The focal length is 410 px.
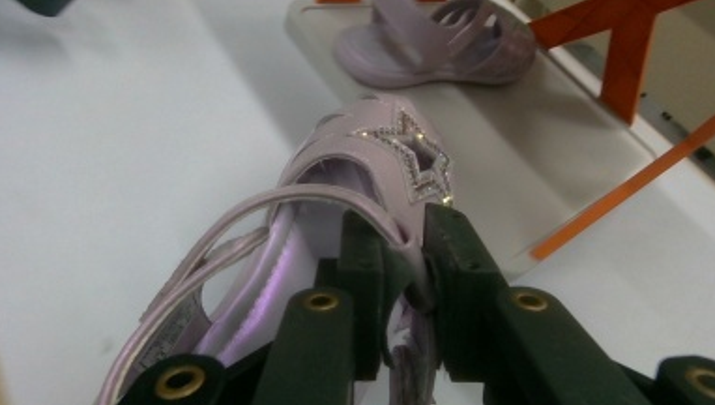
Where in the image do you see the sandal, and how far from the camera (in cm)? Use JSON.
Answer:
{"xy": [435, 40], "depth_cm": 24.2}

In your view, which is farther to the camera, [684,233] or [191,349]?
[684,233]

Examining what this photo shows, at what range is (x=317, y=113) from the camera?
25.1 centimetres

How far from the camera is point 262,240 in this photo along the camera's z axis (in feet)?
0.449

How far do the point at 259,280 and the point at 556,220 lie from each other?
20.0 cm

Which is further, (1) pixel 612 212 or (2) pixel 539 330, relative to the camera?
(1) pixel 612 212

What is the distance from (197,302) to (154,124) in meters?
0.116

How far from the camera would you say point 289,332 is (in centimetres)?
6.3

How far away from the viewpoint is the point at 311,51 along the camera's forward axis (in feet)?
0.899

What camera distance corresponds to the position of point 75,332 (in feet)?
0.468

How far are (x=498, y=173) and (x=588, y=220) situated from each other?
0.067 meters

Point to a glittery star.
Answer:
(407, 147)

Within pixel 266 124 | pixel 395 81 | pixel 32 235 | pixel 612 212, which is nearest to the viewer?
pixel 32 235

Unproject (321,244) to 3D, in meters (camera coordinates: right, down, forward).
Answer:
(-0.012, 0.014, 0.132)

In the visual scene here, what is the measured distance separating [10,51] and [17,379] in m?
0.162

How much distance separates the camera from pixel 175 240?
17.5 cm

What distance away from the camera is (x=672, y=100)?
1.765 metres

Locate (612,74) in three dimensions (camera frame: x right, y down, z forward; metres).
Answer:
(0.234, -0.117, 0.368)

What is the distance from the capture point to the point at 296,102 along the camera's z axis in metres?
0.250
